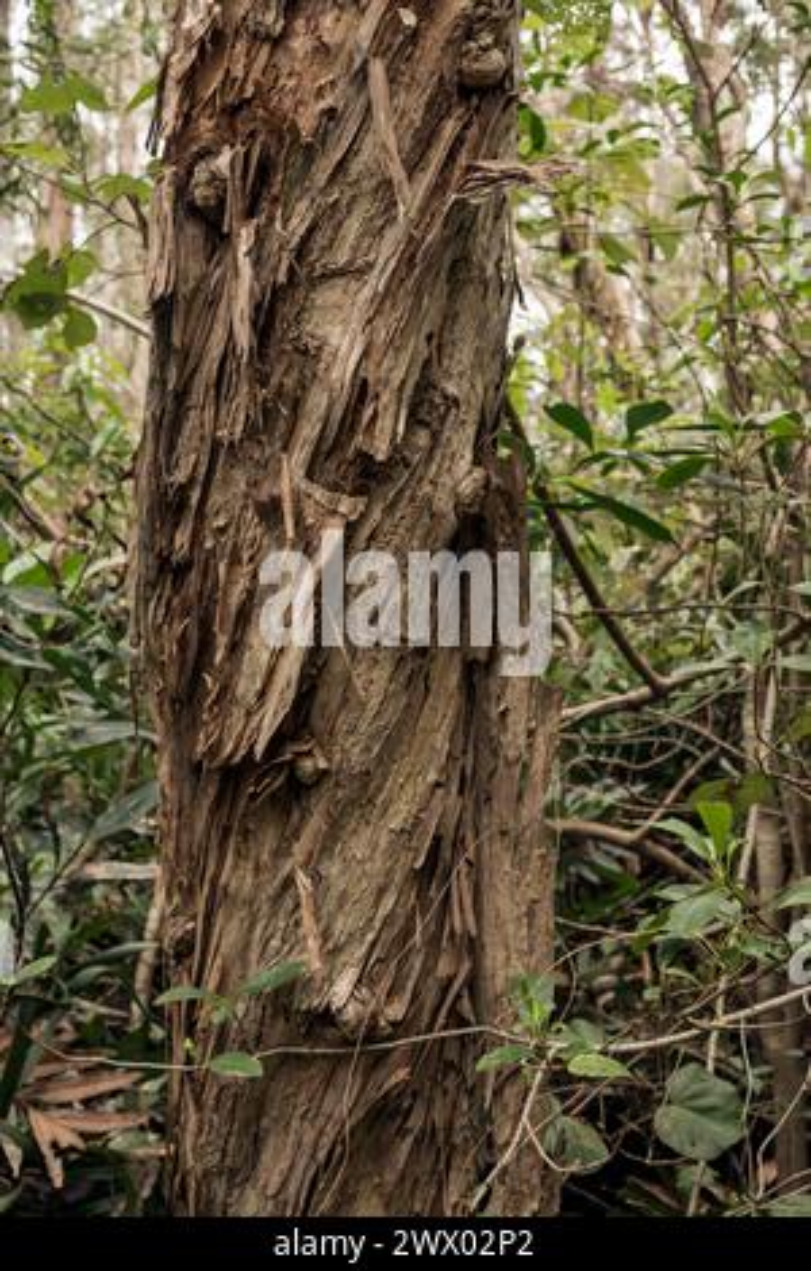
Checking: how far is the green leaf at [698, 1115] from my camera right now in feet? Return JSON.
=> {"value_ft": 6.4}
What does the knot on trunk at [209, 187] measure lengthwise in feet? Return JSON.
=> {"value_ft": 0.2}
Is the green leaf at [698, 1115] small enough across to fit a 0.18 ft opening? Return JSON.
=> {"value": false}
